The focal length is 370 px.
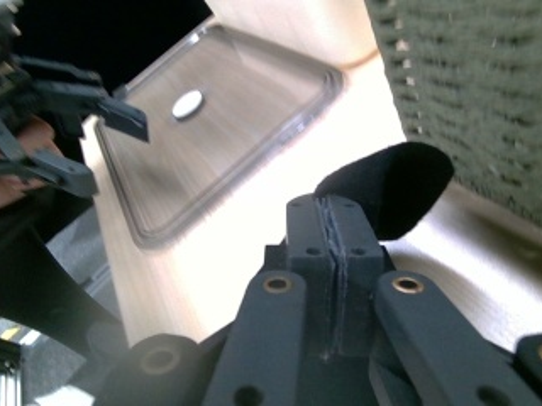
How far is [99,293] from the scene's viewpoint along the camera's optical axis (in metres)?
1.330

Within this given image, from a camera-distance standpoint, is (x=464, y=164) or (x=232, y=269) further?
(x=232, y=269)

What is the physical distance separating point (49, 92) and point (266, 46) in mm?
203

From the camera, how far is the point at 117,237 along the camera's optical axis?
30.4 centimetres

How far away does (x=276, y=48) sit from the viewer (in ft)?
1.195

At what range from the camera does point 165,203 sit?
302mm

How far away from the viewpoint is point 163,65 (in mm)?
496

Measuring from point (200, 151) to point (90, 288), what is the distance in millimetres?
1252

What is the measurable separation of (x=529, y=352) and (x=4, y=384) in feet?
5.464

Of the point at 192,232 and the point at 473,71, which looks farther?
the point at 192,232

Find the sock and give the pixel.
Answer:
[390, 192]

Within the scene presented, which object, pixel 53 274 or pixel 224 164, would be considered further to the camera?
pixel 53 274

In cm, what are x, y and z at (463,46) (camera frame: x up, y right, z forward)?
(5.3, 6.5, 12.1)

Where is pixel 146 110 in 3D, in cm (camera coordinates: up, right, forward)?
(10.7, -14.4, 43.3)

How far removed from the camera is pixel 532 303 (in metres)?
0.137

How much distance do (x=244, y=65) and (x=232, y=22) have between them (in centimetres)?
8.4

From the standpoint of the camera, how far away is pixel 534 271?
0.471 feet

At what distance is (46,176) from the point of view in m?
0.235
